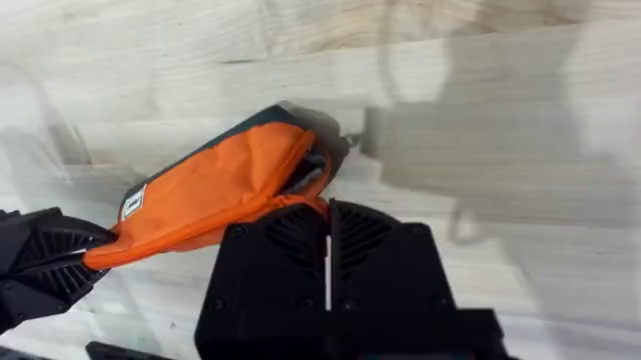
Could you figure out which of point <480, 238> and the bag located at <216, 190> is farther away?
point <480, 238>

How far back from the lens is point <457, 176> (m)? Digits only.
0.277

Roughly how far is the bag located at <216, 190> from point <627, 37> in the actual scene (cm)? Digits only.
26.8

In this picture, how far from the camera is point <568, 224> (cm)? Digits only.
26.4

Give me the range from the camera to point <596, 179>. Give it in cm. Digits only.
24.6

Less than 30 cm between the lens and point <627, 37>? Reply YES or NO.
YES

